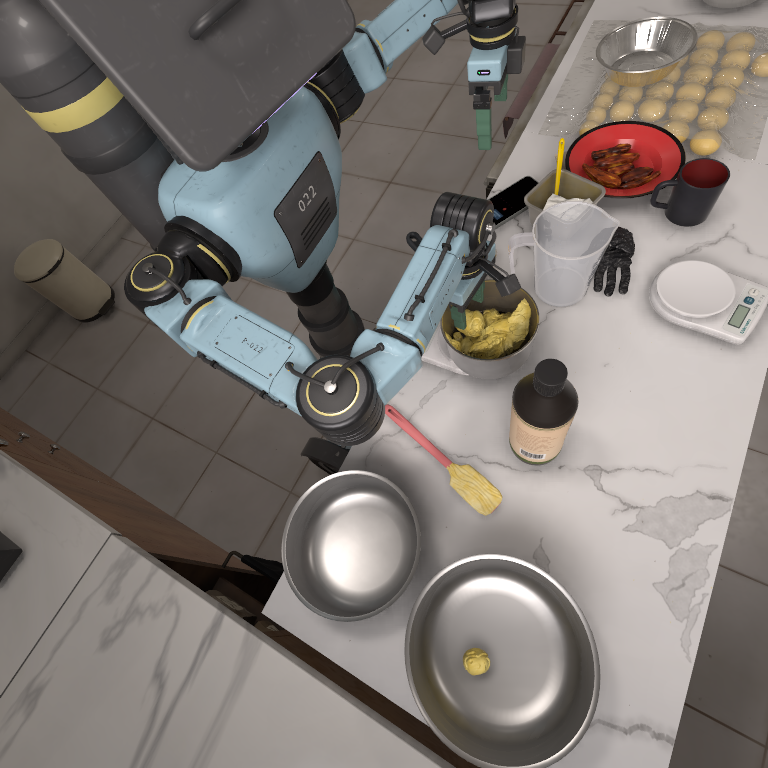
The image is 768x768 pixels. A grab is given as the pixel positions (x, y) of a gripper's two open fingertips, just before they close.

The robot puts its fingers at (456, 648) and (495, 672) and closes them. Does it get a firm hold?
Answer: Yes

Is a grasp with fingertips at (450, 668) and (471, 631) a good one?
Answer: No

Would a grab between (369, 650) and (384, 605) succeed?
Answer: No

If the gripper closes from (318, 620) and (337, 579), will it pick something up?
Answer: Yes

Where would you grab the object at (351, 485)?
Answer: [[358, 511], [360, 464]]

